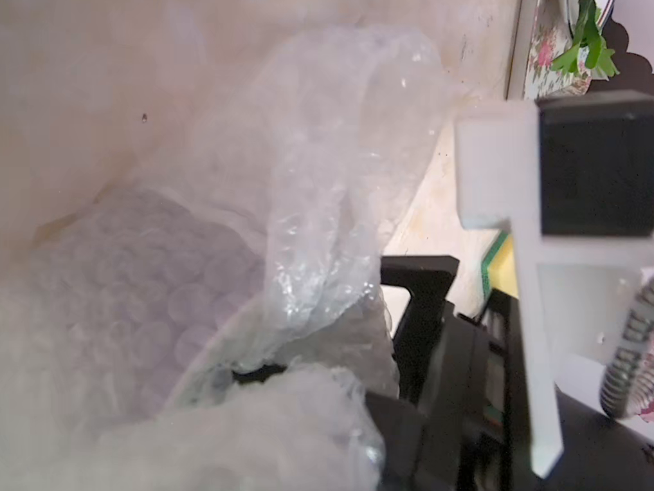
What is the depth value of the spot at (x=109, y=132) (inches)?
5.7 in
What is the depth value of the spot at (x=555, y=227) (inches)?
4.1 in
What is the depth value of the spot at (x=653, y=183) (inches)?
3.8 in
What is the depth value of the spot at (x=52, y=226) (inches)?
5.6 in
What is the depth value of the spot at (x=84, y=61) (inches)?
5.2 in
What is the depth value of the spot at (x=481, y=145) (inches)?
4.1 in
